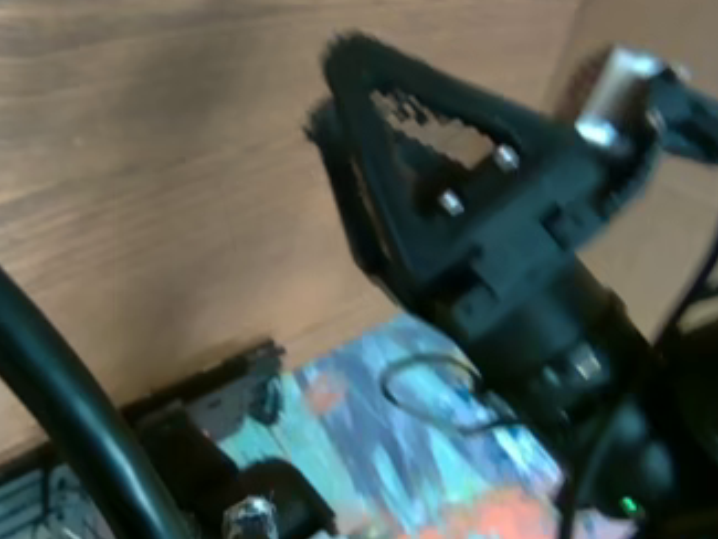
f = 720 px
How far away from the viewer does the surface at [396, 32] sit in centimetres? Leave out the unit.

58

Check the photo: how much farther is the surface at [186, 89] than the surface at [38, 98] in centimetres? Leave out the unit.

8

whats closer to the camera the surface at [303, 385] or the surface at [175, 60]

surface at [175, 60]

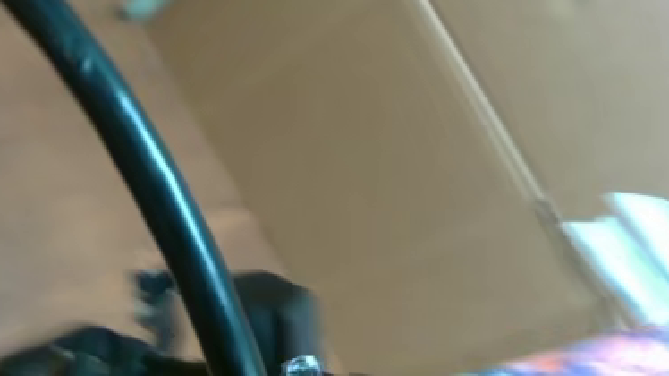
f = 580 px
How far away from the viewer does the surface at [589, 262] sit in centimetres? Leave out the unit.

86

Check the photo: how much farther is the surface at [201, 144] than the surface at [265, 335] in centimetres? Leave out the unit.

65

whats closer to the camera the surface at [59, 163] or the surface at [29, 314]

surface at [29, 314]

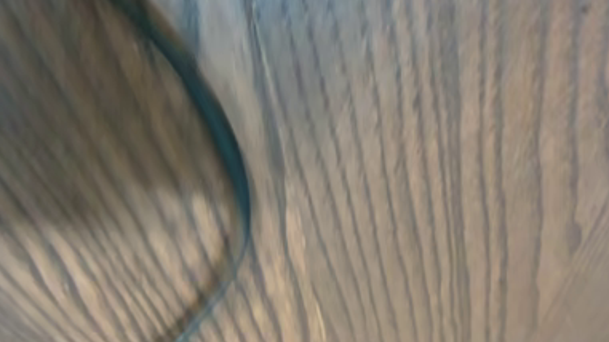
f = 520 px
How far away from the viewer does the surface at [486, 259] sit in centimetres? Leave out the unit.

20

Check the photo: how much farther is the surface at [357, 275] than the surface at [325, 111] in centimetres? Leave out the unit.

5

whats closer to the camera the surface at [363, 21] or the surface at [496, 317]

surface at [363, 21]

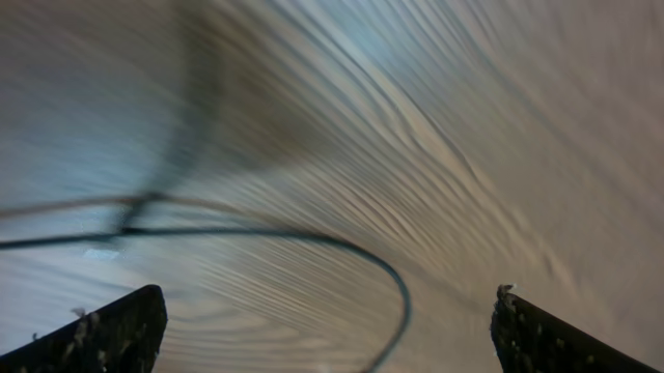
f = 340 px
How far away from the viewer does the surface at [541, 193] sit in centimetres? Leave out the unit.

23

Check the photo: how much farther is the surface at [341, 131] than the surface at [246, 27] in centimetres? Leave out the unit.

3

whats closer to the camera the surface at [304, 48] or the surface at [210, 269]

surface at [304, 48]

